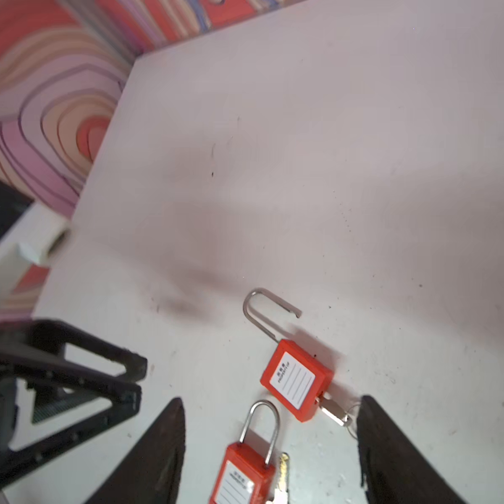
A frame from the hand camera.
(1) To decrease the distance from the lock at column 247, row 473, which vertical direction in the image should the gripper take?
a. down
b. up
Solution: a. down
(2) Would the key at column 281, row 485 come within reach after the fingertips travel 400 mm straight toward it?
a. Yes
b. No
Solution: a. Yes
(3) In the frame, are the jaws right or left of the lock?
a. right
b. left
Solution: a. right
